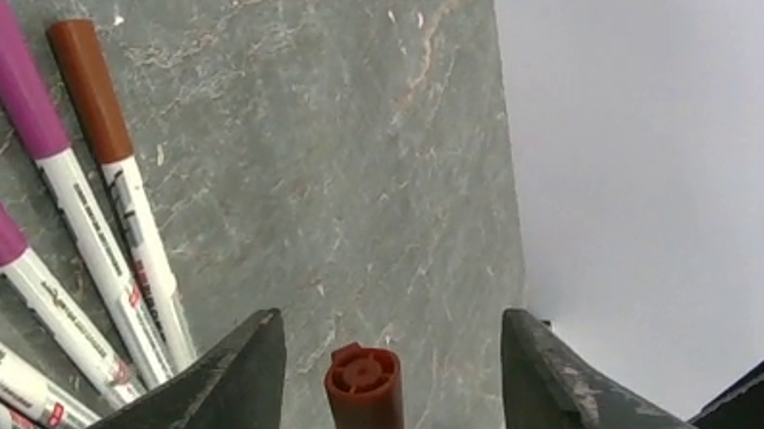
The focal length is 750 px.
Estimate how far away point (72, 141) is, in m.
0.22
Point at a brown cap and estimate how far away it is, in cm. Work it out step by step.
Position in the image: (74, 37)
Edges: (67, 19), (115, 163)
Size in the image = sqrt((115 - 67)^2 + (163 - 19)^2) = 152 px
Real size: about 4.2 cm
Distance = focal length * real size / size in the image = 750 * 4.2 / 152 = 20.7 cm
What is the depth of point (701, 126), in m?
0.65
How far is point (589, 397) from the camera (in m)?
0.10
